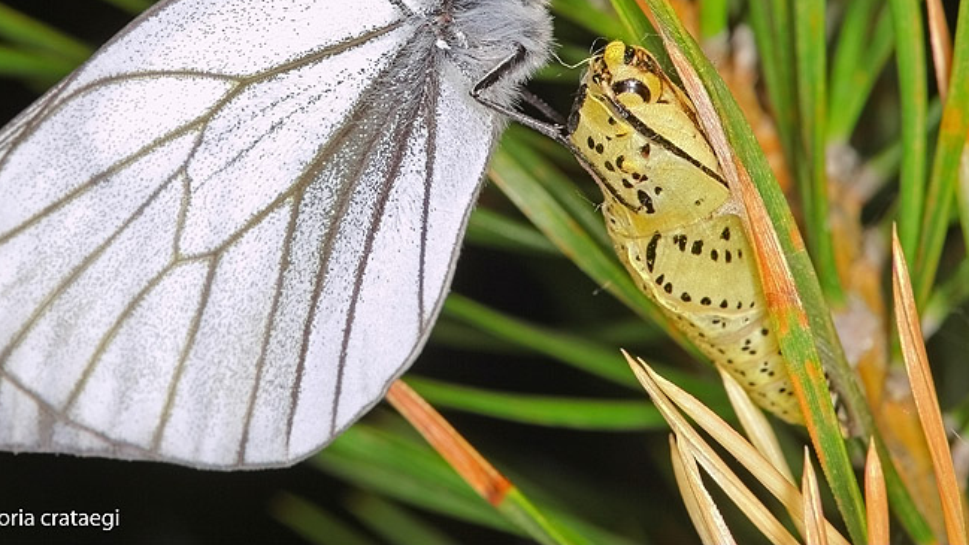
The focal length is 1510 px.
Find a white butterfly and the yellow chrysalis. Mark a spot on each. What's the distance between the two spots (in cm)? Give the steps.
White butterfly: at (224, 200), depth ≈ 8.2 cm
Yellow chrysalis: at (678, 217), depth ≈ 6.6 cm
Difference across the image ≈ 2.2 cm
Depth difference = 8.2 − 6.6 = 1.6 cm
Distance = √(difference across the image² + depth difference²) = √(2.2² + 1.6²) = 2.7 cm
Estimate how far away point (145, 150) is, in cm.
8.1
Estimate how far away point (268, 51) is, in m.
0.082
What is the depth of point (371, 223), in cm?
8.3
